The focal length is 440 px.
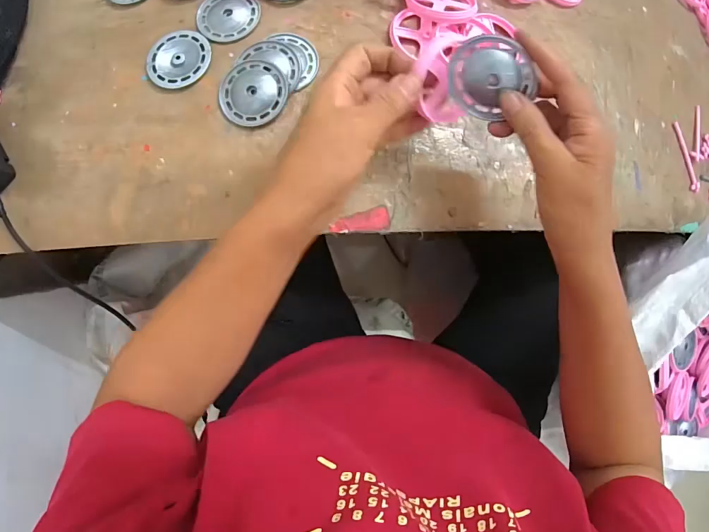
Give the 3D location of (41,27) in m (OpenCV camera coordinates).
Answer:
(-0.311, -0.248, 0.305)

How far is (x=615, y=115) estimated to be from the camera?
1.261ft

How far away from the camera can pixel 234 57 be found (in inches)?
13.06

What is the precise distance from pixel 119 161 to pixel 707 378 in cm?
78.2

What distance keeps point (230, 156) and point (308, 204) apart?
0.130 metres

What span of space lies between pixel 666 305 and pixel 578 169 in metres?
0.210

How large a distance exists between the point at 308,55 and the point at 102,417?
1.075 ft

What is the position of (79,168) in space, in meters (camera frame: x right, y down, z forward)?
(-0.237, -0.086, 0.314)

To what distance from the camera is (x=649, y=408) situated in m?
0.258

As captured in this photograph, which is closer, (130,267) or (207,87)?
(207,87)

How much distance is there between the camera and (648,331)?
1.089 ft

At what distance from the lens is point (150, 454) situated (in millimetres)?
219

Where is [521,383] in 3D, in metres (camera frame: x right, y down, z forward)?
(0.271, 0.187, 0.645)

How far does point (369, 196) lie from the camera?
0.348 metres

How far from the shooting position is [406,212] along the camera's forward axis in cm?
35.3

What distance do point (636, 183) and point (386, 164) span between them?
277 mm

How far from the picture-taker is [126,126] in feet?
1.054

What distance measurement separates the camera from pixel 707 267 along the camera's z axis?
1.015 feet

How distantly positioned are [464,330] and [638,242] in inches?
11.65
